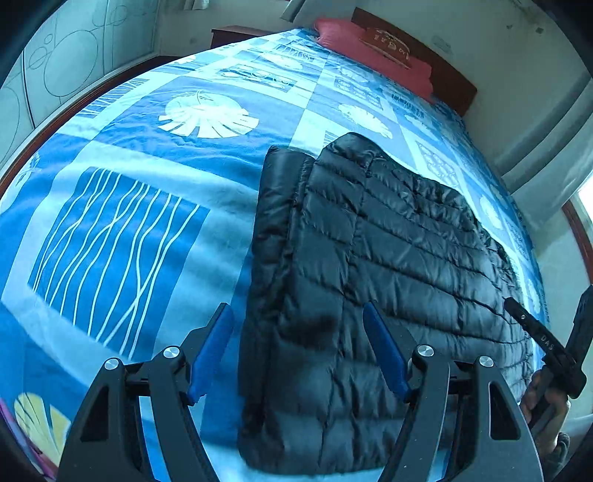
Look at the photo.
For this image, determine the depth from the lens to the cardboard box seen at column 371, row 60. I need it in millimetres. No cardboard box in view.
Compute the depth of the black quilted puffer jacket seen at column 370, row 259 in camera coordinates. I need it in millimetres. 158 mm.
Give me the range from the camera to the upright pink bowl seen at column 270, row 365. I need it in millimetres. Not visible.
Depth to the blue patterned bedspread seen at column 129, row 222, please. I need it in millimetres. 156 mm.
